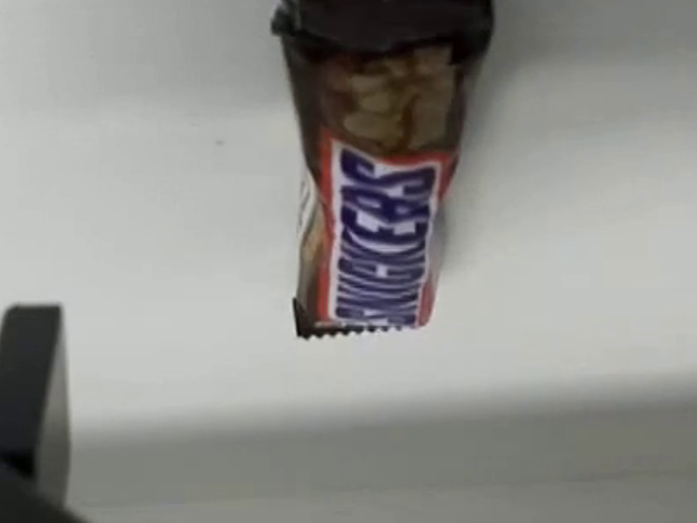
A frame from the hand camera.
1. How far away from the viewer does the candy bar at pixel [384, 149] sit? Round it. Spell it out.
twenty-one centimetres
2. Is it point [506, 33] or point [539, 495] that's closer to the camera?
point [506, 33]
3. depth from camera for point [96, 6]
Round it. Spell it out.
twenty-one centimetres
